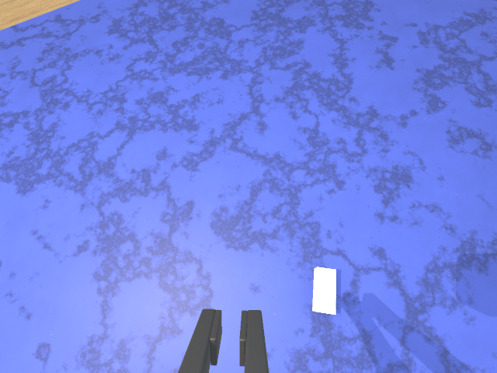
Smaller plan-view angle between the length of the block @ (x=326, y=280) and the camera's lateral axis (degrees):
82
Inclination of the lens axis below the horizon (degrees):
67
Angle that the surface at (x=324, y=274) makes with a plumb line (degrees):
90
